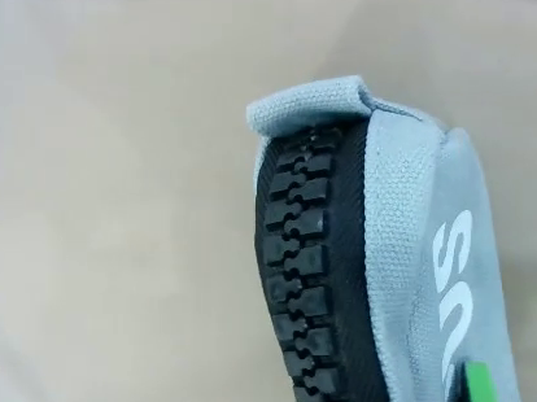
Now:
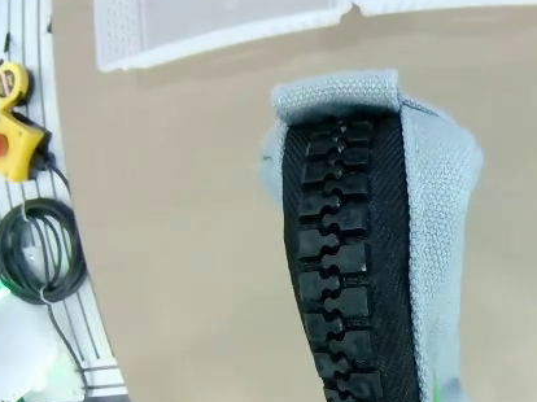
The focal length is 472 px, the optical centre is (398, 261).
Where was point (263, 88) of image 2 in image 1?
[196, 31]
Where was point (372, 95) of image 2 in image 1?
moved
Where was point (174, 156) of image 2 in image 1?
[41, 117]
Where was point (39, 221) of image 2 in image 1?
out of view
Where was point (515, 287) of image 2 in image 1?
out of view
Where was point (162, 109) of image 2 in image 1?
[52, 32]
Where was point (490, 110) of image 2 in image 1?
out of view
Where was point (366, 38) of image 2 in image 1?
out of view
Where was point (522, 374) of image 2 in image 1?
out of view
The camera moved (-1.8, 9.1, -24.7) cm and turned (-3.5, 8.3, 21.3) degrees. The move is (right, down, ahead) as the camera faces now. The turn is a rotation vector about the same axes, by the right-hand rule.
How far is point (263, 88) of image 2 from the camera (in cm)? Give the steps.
Match in image 1: (196, 31)
Lens distortion: too large to triangulate
Depth by eye ≈ 39.7 cm
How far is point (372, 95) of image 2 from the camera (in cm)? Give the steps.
Match in image 1: it moved, so can't triangulate
Depth by eye ≈ 8.7 cm
